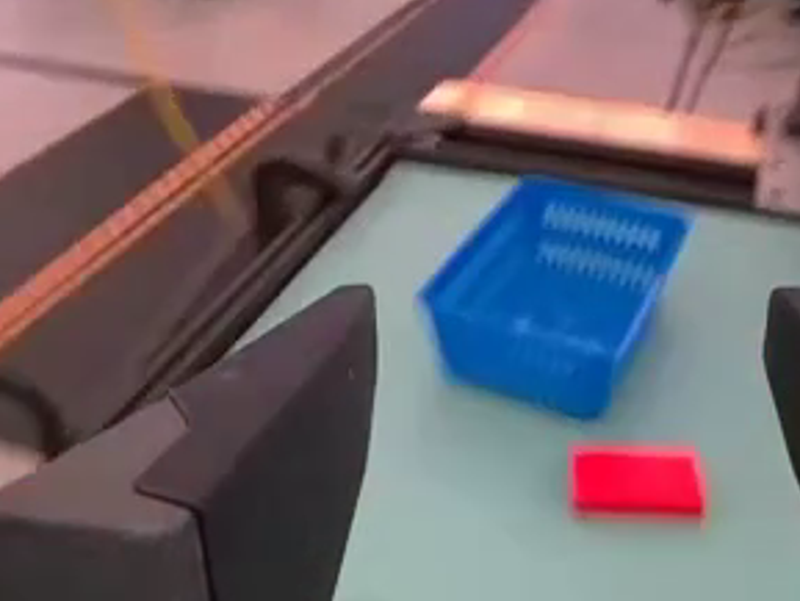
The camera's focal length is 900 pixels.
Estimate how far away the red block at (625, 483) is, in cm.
42.0
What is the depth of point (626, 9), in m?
3.33
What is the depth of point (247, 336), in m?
0.52
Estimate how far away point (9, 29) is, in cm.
321.2
